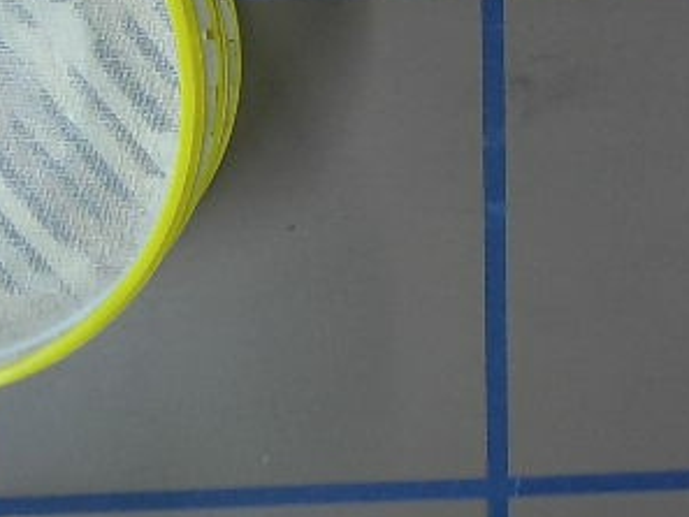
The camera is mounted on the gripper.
**Pixel column 138, row 263 further away than pixel column 657, row 54?**
no

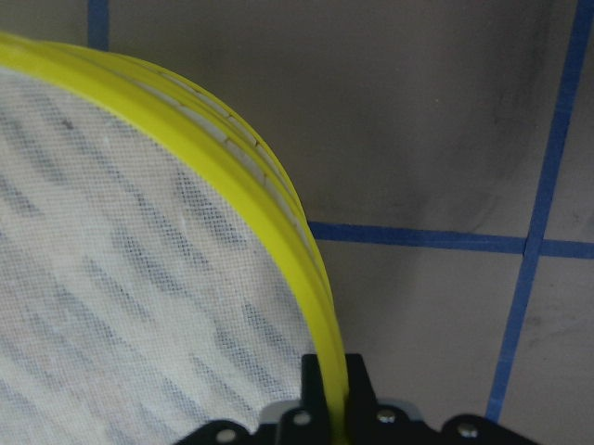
**Pixel column 375, row 356 further away than pixel column 19, row 398?**
yes

